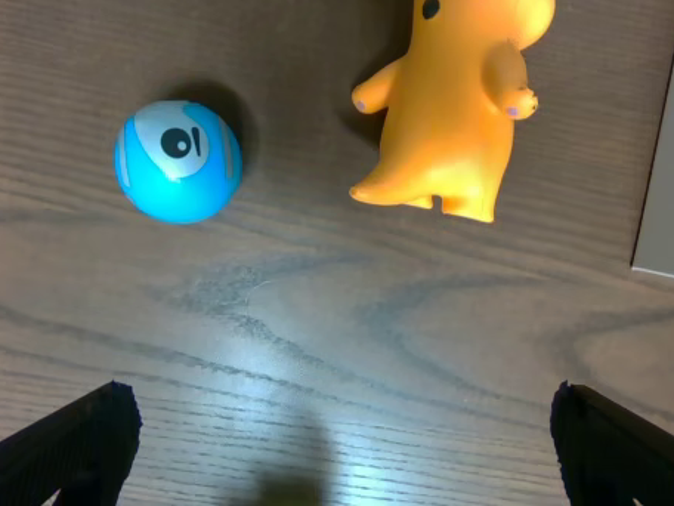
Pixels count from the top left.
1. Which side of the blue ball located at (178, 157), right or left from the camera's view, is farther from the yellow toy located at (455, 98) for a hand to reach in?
Left
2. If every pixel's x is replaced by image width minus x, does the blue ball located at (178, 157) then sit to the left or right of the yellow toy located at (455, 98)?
Right
